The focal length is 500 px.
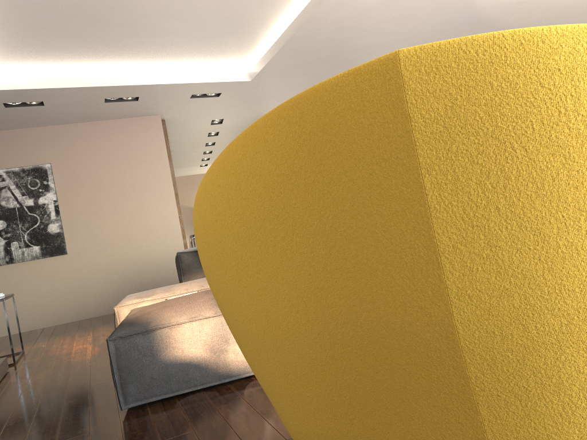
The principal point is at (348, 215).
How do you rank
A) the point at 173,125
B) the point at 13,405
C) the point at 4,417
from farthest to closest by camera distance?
the point at 173,125 → the point at 13,405 → the point at 4,417

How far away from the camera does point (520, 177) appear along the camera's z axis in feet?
2.35

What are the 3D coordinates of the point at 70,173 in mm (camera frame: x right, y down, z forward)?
(-3566, -526, 6452)

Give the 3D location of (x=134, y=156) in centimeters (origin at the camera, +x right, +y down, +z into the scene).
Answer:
(-284, -77, 670)

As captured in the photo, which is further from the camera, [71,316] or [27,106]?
[71,316]

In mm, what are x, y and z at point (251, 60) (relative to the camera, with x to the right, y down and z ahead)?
(-1125, -1786, 5824)

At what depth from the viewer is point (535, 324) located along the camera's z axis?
2.51ft

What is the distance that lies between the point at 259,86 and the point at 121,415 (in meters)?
4.61

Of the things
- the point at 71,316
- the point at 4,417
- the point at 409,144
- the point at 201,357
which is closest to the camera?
the point at 409,144

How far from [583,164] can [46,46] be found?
16.5 feet

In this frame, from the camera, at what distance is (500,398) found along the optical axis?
82 centimetres

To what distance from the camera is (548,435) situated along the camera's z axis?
2.70 feet

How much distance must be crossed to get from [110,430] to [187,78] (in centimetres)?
427

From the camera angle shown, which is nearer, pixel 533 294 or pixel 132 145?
pixel 533 294

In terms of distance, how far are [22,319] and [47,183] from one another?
1.72 metres

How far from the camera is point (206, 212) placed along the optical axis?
106 cm

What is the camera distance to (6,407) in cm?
294

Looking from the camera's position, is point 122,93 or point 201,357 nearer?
point 201,357

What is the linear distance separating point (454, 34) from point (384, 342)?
530 centimetres

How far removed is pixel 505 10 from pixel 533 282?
5005mm

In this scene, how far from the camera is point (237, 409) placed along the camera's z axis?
7.32 feet

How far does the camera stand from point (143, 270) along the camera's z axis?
6.66m

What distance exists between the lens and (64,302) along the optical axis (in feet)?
20.9
